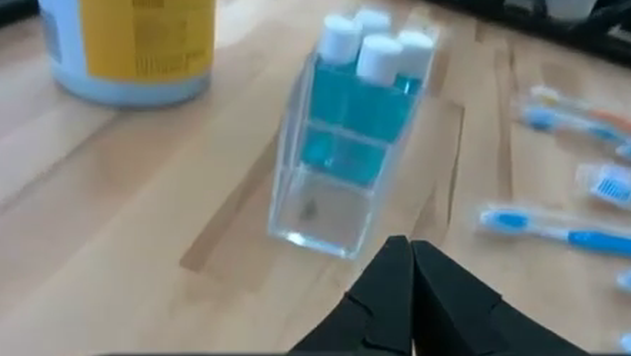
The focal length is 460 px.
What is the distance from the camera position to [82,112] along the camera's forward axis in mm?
288

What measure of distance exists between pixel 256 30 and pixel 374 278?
358 mm

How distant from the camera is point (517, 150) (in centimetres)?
33.7

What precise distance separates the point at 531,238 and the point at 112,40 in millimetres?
272

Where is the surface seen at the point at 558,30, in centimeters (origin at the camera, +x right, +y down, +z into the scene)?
(29.7, -18.0, 53.1)

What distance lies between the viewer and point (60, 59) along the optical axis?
287mm

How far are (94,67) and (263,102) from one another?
10.3cm

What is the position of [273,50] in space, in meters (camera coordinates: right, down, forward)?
(-0.033, -0.104, 0.383)

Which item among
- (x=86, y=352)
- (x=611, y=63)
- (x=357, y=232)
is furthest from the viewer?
(x=611, y=63)

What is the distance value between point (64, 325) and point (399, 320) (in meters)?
0.172

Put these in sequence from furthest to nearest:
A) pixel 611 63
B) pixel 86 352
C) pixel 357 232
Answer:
pixel 611 63 > pixel 357 232 > pixel 86 352

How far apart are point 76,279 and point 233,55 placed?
216 millimetres

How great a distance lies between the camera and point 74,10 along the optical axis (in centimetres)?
26.8

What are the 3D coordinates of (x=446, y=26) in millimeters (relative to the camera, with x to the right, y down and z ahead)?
(144, -167, 493)

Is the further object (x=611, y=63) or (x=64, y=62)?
(x=611, y=63)

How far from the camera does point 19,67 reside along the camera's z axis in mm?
310

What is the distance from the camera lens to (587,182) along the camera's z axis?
32.2 centimetres

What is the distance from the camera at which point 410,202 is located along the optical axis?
0.276 metres

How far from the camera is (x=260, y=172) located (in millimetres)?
275

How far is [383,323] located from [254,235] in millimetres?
180

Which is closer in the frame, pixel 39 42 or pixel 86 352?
pixel 86 352

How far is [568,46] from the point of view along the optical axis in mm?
526

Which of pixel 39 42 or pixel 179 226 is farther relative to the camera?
pixel 39 42
